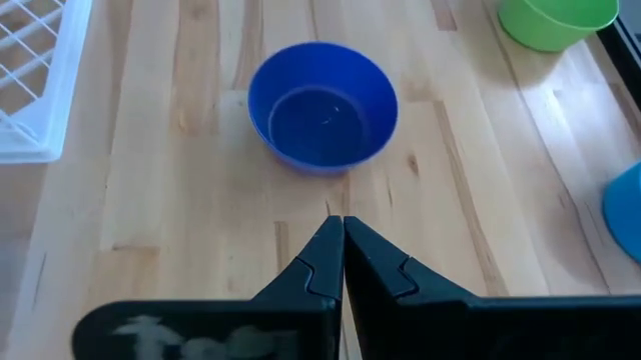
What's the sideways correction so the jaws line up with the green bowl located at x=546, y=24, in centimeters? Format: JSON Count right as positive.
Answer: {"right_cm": 22}
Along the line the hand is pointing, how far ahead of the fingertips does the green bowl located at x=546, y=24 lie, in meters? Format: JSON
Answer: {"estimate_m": 0.27}
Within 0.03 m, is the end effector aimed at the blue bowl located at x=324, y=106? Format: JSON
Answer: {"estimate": true}
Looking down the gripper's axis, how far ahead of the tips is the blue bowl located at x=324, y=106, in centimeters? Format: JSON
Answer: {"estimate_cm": 21}
